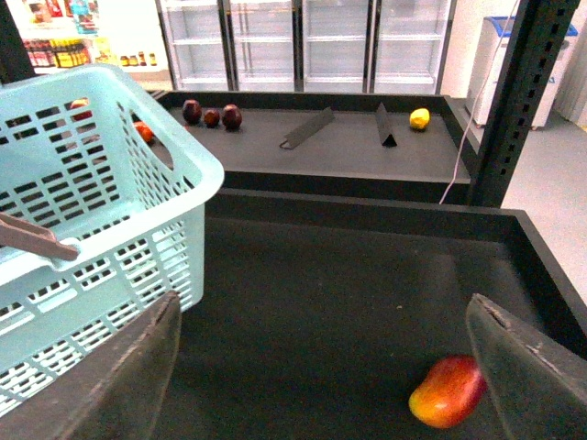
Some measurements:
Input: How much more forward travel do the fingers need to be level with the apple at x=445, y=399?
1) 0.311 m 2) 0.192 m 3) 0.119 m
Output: 2
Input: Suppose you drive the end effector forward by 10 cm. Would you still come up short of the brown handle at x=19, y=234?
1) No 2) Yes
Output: 1
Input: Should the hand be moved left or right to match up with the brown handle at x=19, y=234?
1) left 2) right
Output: 1
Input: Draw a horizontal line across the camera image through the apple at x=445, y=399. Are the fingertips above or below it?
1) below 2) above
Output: 2
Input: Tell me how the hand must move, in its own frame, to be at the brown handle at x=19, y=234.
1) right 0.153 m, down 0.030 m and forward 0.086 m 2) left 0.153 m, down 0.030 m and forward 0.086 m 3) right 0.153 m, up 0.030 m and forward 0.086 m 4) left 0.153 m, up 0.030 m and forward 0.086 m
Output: 2
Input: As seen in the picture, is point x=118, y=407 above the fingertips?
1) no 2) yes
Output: 1
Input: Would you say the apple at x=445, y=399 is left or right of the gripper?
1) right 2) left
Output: 1
